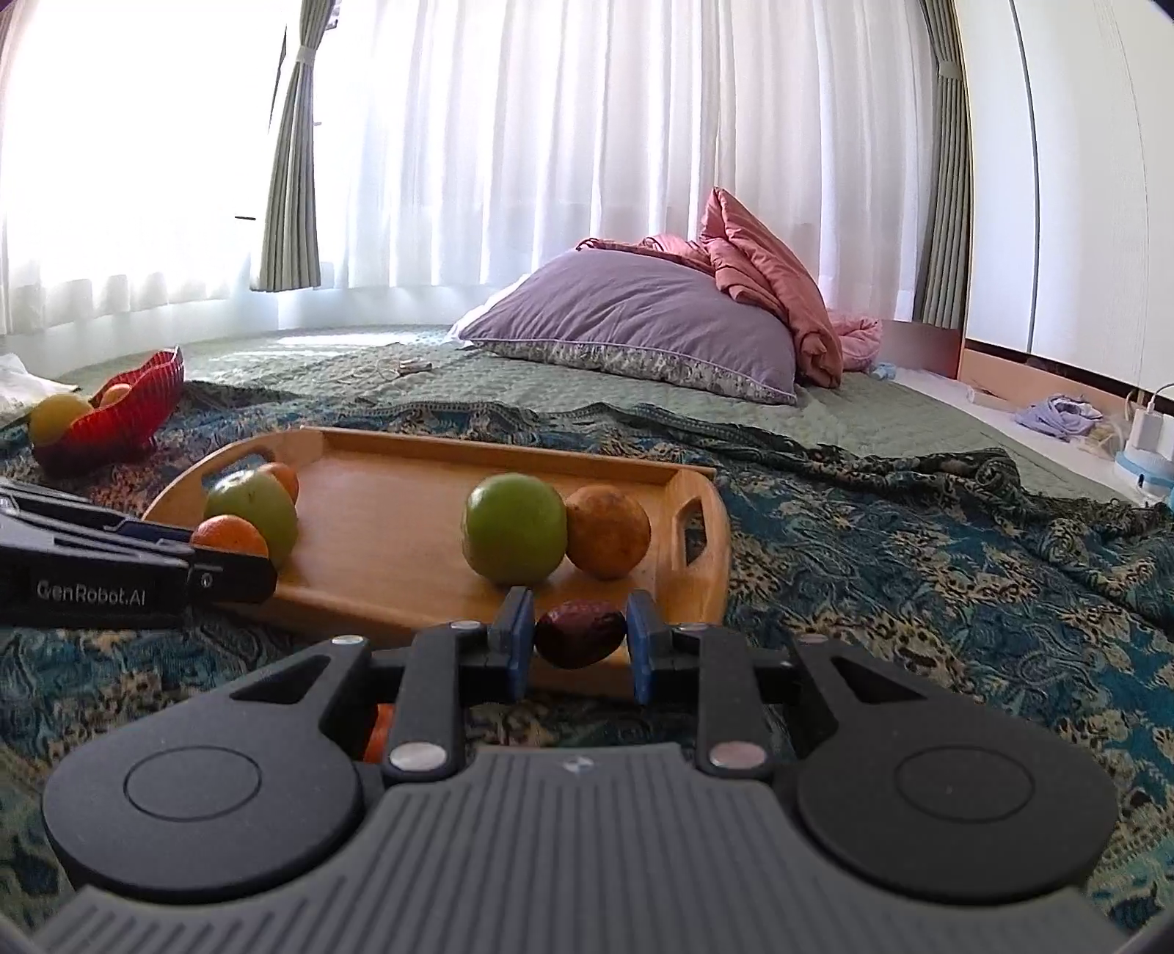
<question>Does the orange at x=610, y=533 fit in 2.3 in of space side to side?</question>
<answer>yes</answer>
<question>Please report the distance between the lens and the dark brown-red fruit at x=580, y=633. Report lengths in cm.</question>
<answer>That's 12.0 cm.</answer>
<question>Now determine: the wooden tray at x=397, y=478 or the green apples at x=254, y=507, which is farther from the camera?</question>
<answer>The wooden tray.</answer>
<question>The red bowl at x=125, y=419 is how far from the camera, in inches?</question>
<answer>Looks like 15.5 in.</answer>
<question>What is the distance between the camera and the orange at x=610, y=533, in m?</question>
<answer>0.282 m from the camera.</answer>
